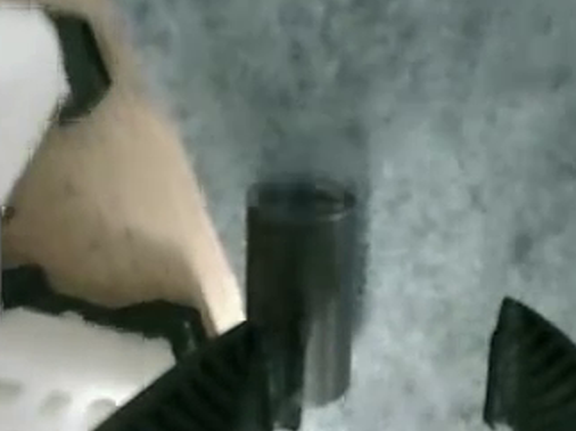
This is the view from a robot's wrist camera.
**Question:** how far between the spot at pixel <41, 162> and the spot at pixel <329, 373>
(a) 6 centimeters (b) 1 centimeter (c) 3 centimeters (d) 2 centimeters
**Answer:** a

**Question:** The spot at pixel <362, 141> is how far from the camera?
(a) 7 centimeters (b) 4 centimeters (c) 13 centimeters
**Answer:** c

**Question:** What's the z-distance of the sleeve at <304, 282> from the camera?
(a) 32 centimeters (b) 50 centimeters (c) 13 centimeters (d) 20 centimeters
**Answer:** c

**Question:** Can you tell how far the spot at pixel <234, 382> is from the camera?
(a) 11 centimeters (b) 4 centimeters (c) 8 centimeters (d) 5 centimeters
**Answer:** a

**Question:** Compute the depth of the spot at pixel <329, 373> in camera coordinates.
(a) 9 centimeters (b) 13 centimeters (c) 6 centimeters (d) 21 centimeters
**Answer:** b

